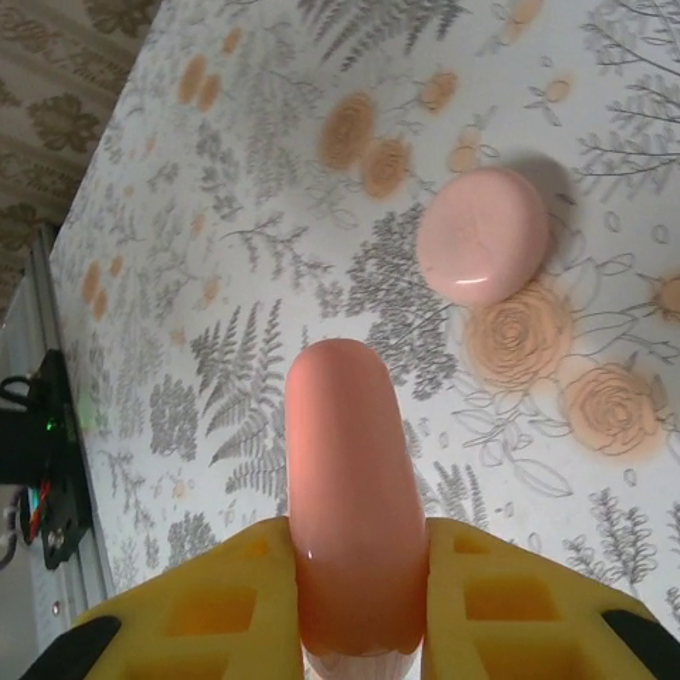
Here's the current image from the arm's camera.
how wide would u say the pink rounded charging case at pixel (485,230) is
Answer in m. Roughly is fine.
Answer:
About 0.05 m
